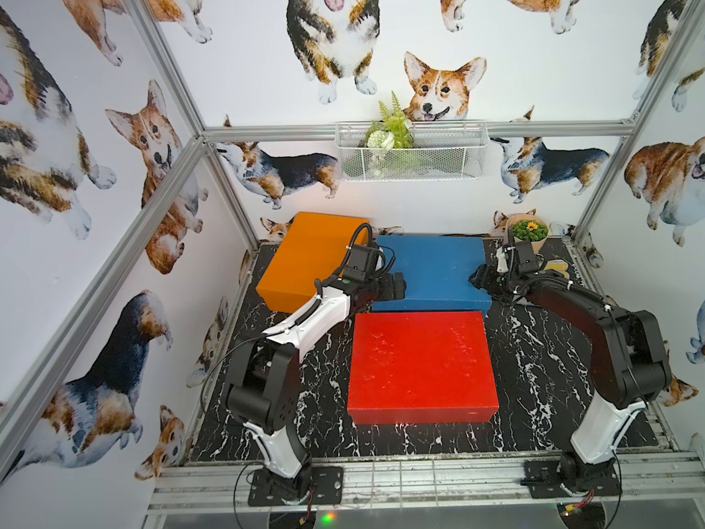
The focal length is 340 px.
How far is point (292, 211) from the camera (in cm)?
117.2
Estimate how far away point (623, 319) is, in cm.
53.6
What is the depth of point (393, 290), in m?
0.822
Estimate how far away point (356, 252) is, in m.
0.719
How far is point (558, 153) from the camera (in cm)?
103.6
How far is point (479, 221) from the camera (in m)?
1.232
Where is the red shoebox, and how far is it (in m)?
(440, 367), 0.792 m
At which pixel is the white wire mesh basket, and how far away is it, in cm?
(367, 151), 85.5 cm
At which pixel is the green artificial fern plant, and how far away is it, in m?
(392, 132), 0.840 m
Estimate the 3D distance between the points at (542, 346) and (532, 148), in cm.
58.4
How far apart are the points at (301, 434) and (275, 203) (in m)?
0.730
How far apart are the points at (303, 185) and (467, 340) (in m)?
0.706
